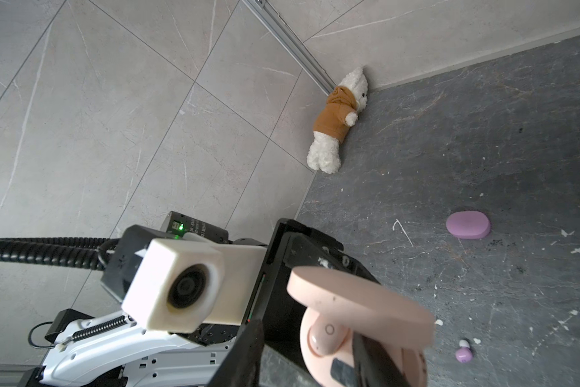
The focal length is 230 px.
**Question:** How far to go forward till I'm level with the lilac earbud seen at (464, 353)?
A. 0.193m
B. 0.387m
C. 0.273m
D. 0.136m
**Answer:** D.

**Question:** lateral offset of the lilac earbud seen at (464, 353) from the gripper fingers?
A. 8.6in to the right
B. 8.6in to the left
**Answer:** A.

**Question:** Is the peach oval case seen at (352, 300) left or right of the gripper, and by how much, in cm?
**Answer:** 1.4cm to the right

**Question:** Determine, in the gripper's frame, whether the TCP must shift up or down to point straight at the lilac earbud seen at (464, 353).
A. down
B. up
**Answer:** A.

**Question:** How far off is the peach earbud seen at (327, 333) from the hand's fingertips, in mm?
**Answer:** 12mm

